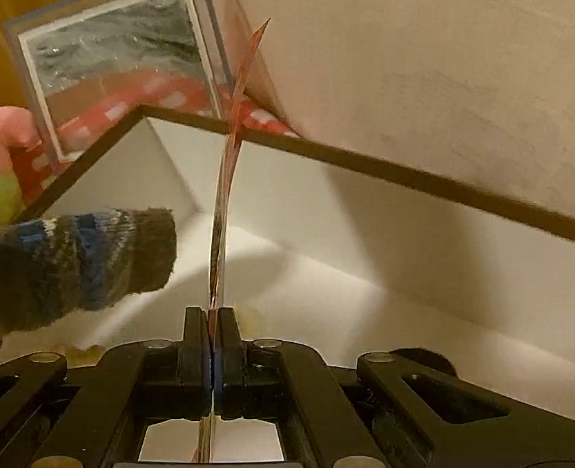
How much distance separates the camera from point [384, 290]? A rough figure will do. Write numbers in words.
Thirty-four centimetres.
depth from camera for point [465, 117]
A rough figure will do. Write numbers in words.
Twenty-six centimetres.
I need to know if point [222, 86] is closer than 30 centimetres to the camera. Reply YES or NO.
NO.
In terms of distance from the camera, does point [397, 408] exceed point [120, 332]? Reply YES or NO.
NO.
